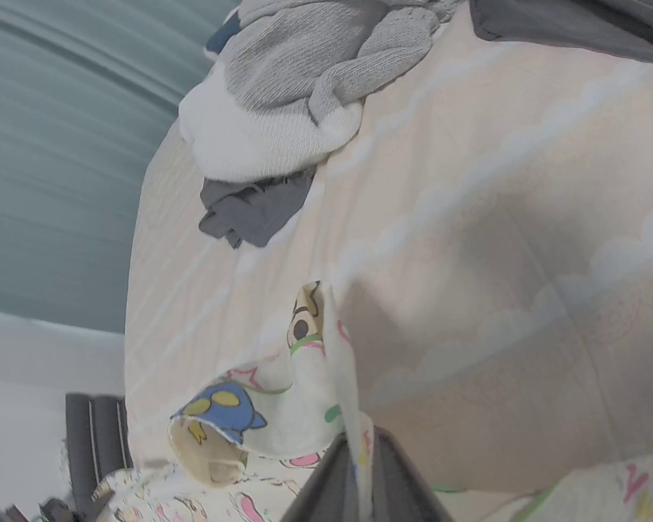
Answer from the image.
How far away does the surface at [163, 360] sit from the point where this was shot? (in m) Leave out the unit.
0.350

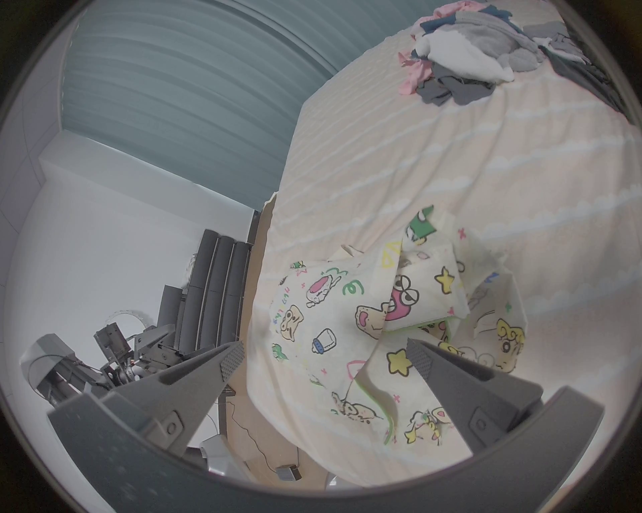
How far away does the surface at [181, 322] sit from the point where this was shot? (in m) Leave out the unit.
1.195

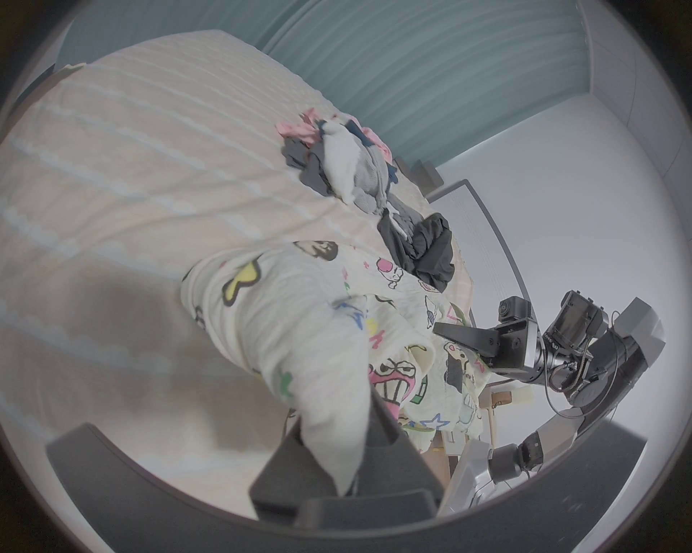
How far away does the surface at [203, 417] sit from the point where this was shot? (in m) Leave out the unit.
0.100

